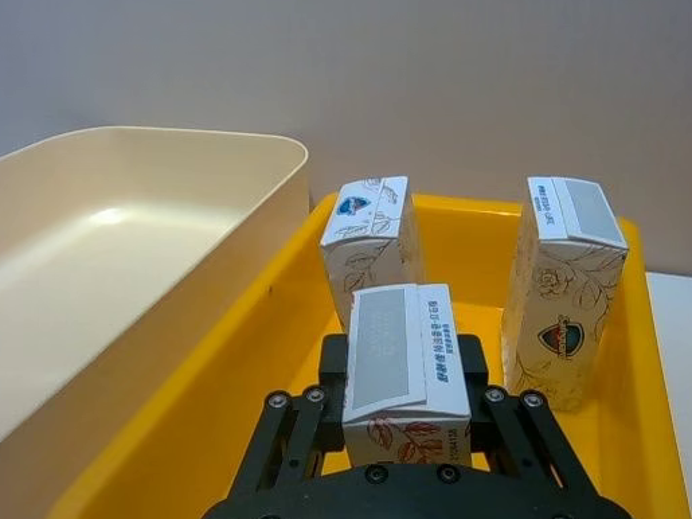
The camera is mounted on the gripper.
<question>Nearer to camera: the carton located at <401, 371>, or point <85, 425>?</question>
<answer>the carton located at <401, 371></answer>
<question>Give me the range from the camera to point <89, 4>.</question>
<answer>roughly 41.3 cm</answer>
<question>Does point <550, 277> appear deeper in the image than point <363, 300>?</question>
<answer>yep</answer>
